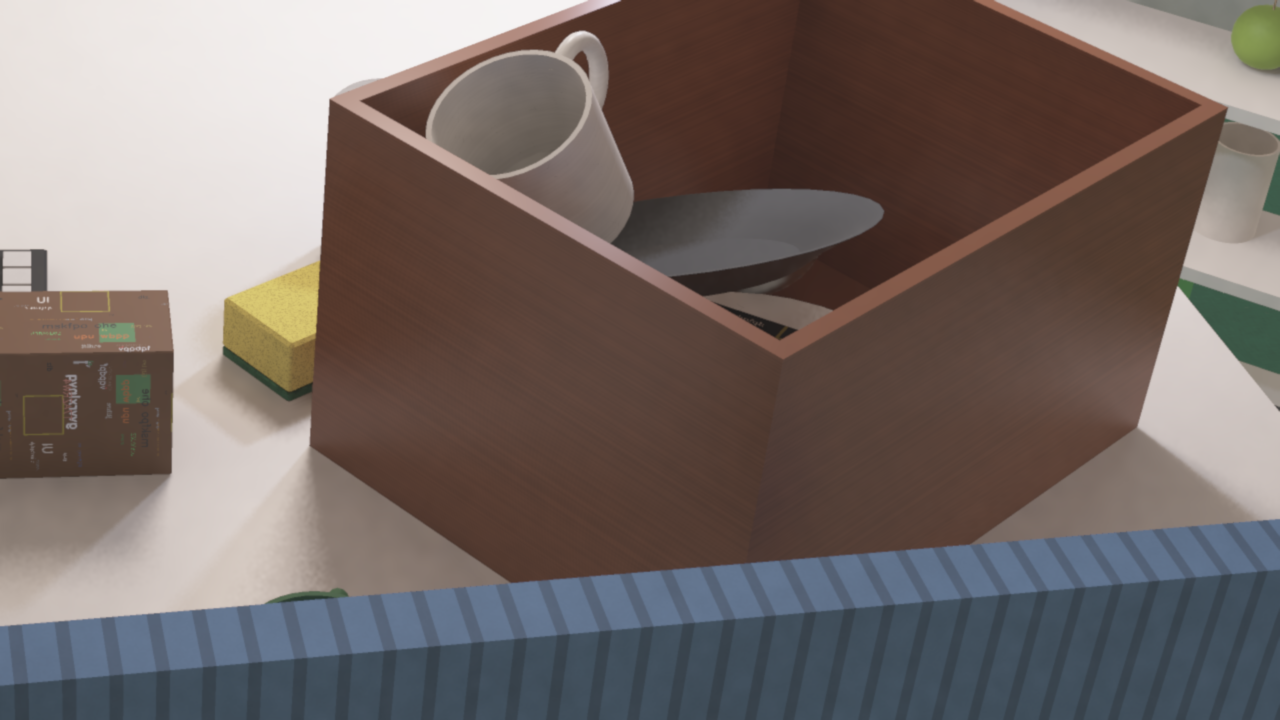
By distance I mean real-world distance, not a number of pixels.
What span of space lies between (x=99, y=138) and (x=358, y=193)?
42.4cm

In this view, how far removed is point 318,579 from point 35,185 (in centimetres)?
42.6

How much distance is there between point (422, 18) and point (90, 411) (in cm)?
61.0

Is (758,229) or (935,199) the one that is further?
(935,199)

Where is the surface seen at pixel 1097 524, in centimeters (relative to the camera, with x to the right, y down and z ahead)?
(26.1, 9.4, 142.0)

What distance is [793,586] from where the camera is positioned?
0.609 meters

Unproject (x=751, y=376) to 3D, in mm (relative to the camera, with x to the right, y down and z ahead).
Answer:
(51, 8, 1138)

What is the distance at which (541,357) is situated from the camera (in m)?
1.232

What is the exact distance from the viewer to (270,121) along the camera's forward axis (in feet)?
5.547

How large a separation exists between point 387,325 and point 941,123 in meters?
0.397

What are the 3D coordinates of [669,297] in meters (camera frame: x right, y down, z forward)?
(0.014, -0.029, 1.155)

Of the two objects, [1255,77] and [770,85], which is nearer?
[770,85]

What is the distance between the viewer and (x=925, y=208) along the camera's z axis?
5.066ft

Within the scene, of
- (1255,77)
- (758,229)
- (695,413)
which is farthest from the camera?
(1255,77)

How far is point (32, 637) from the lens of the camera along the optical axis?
0.561 metres

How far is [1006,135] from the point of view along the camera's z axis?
1.483 meters

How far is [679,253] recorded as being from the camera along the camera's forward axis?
137.2 cm

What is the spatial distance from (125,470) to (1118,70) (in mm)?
598

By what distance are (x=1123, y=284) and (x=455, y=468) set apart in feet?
1.272

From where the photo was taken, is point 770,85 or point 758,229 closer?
point 758,229

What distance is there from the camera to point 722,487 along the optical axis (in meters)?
1.178

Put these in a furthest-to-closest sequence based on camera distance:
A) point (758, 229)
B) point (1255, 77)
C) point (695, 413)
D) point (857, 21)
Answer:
point (1255, 77)
point (857, 21)
point (758, 229)
point (695, 413)

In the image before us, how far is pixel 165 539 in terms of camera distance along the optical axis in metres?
1.309
